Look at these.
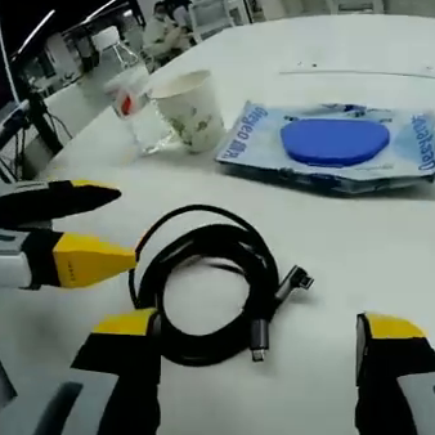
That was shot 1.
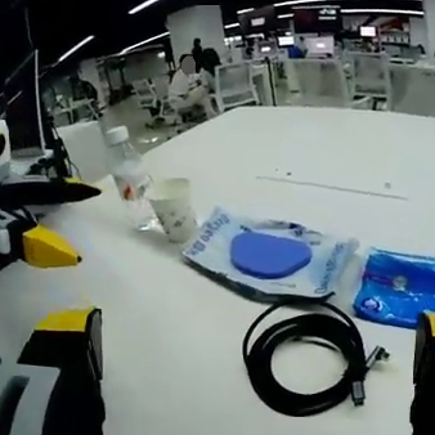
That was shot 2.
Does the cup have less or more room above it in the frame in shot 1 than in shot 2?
less
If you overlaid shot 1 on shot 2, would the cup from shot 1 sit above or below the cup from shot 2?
above
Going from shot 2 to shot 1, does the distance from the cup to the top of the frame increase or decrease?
decrease
